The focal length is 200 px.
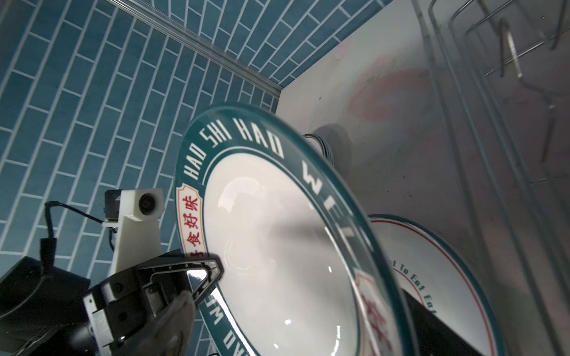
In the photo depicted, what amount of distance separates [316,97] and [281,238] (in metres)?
0.464

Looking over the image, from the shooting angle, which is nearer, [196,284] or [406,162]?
[196,284]

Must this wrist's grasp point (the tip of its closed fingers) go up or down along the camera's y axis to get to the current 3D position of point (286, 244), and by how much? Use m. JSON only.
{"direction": "up", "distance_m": 0.018}

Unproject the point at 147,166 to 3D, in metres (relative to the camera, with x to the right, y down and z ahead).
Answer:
(-0.418, -0.054, 0.586)

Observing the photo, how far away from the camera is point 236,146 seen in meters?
0.104

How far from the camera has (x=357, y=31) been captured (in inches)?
16.99

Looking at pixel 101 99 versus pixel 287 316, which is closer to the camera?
pixel 287 316

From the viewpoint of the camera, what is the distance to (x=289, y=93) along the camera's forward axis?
0.665 m

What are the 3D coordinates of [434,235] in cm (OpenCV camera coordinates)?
(13.7, 4.3, 18.9)

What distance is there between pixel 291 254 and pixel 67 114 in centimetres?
70.6

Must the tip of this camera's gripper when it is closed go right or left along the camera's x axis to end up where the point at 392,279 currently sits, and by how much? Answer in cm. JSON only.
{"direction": "right", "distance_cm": 2.6}

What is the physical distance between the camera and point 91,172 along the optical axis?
524 millimetres

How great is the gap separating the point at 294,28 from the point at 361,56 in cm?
22.2

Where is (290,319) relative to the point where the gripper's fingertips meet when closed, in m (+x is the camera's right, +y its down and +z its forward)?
(0.001, 0.032, 0.039)

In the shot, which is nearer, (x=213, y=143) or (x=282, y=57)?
(x=213, y=143)

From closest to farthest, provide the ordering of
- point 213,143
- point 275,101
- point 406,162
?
point 213,143 < point 406,162 < point 275,101

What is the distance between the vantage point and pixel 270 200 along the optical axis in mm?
117

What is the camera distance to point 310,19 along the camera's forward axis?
18.96 inches

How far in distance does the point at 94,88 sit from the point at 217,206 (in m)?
0.645

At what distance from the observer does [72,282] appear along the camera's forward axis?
19.9cm

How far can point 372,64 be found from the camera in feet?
1.213

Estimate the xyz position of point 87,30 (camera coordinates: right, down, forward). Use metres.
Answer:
(-0.523, -0.380, 0.519)

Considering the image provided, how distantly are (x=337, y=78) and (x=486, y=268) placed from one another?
41.3 centimetres

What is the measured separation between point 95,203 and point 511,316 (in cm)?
78.8

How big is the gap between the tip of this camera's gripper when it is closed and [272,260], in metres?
0.041

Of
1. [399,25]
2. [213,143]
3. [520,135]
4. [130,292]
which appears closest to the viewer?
[213,143]

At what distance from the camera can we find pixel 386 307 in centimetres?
4.9
